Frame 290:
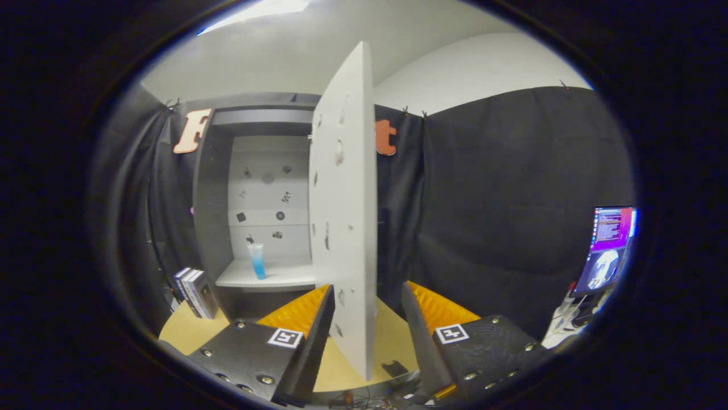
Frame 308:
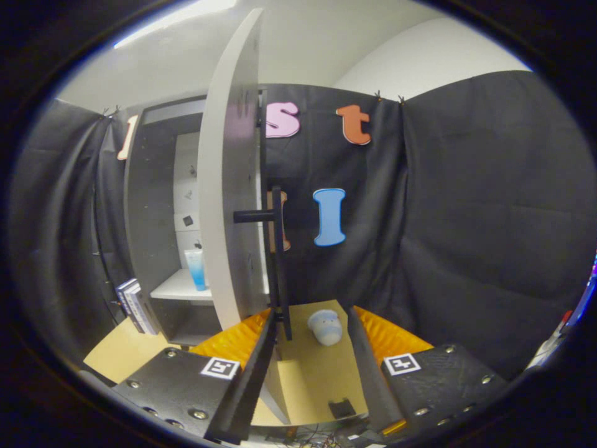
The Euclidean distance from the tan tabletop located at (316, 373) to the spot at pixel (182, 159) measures 41.0 in.
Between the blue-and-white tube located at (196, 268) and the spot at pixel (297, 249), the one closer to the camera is the blue-and-white tube located at (196, 268).
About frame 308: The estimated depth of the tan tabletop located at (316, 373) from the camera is 19.6 in.
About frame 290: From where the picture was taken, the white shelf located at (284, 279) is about 20.8 in away.
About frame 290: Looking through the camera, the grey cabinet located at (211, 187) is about 17.9 in away.
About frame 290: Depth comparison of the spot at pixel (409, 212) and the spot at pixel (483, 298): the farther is the spot at pixel (409, 212).
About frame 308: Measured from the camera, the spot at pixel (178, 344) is 19.1 in away.
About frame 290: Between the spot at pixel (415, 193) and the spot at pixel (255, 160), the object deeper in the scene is the spot at pixel (415, 193).
